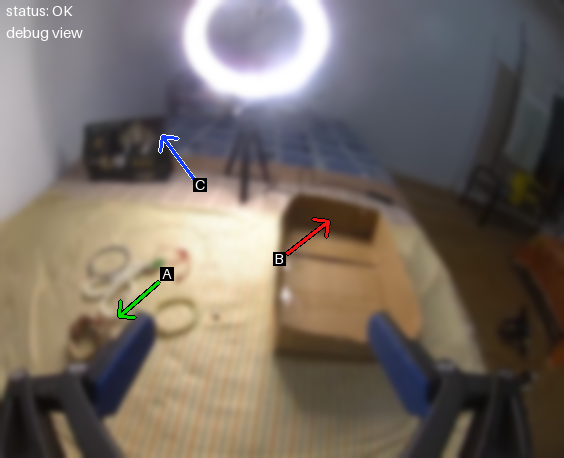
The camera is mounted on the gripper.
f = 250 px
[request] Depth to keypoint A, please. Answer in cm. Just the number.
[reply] 25.2
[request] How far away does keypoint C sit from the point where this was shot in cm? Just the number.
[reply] 48.9
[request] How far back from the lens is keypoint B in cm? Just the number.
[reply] 44.6
